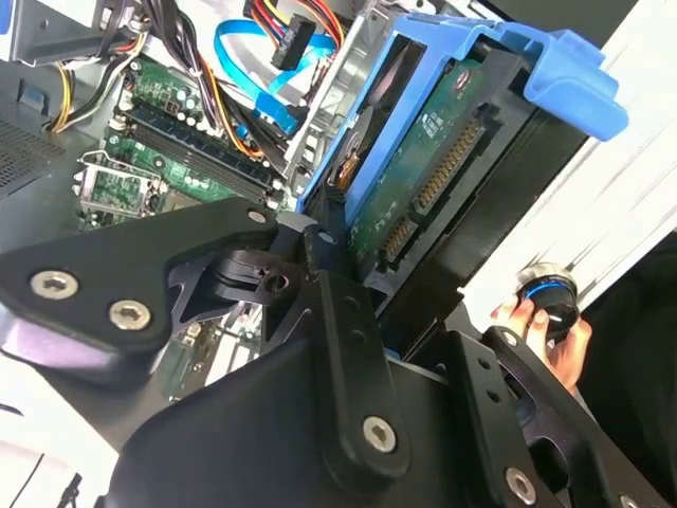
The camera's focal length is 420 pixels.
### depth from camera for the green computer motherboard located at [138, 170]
15.5 inches

